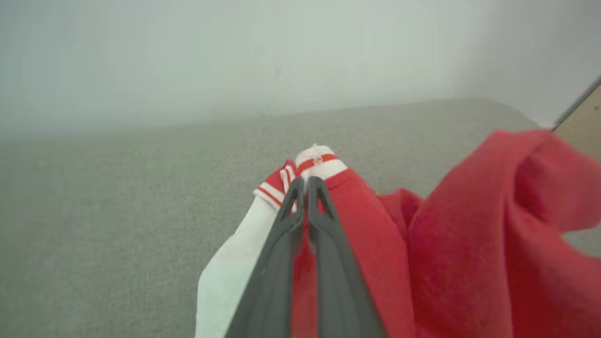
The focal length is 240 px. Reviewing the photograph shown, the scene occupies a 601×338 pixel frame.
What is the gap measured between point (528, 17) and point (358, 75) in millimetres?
437

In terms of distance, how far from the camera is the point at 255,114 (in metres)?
0.481

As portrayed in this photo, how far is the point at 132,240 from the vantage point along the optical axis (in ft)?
0.574

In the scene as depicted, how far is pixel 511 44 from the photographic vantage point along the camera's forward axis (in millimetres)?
556

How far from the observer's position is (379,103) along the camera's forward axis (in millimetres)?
561

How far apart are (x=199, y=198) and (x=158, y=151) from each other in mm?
89

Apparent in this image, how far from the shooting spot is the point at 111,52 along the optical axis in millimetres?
336

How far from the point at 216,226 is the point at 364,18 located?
0.428 metres

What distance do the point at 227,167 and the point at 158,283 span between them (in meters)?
0.118

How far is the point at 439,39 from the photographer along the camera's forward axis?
49.2 centimetres

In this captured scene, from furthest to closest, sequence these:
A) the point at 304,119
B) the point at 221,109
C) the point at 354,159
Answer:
the point at 221,109
the point at 304,119
the point at 354,159

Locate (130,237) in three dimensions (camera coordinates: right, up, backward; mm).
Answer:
(-131, -53, -177)

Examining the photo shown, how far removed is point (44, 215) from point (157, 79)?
0.888 ft

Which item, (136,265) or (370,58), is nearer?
(136,265)

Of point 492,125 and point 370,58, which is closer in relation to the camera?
point 492,125

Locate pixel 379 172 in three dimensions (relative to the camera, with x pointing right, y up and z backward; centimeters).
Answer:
(8.6, -0.4, -25.4)

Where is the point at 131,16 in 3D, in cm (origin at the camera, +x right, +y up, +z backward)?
(-23.0, 20.8, -31.7)

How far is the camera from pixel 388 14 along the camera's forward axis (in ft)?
1.392

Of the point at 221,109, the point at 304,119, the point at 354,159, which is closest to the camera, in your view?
the point at 354,159

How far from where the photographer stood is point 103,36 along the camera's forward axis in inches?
12.62

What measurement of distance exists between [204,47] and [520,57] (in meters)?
0.771

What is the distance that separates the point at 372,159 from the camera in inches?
10.58
